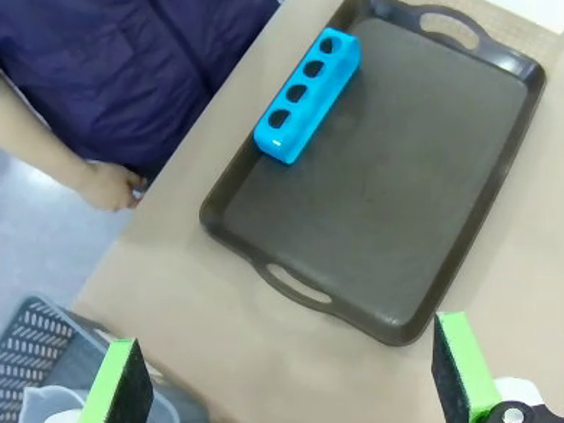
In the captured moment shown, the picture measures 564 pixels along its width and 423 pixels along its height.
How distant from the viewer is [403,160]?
60.5 cm

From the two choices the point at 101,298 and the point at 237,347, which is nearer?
the point at 237,347

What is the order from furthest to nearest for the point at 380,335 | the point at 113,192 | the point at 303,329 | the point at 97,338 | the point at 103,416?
the point at 113,192, the point at 303,329, the point at 380,335, the point at 97,338, the point at 103,416

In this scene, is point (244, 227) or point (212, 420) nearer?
point (212, 420)

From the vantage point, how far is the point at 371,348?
0.55 metres

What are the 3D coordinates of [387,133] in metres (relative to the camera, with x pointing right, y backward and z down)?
(0.128, -0.620, -0.093)

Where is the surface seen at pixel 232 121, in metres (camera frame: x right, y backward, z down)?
(-0.062, -0.667, -0.115)

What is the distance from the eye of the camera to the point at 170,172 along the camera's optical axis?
658 mm

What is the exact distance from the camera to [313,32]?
0.69 meters

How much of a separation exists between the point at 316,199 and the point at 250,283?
0.404 feet

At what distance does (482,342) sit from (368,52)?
38.6 centimetres

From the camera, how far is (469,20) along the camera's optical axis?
2.008 ft

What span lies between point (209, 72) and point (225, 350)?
15.26 inches

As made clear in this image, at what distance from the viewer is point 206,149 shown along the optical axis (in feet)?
2.17

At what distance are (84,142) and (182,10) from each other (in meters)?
0.24

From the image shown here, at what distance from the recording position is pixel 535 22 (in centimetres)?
63.4

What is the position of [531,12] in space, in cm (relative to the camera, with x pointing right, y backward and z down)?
(34.4, -62.3, -26.5)

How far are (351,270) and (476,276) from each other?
141 mm

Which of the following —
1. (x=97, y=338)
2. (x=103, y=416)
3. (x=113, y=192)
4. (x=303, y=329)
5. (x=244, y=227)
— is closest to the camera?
(x=103, y=416)

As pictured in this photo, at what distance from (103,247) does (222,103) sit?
1142 millimetres

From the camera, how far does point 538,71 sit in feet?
1.93

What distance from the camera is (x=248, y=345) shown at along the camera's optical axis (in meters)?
0.57
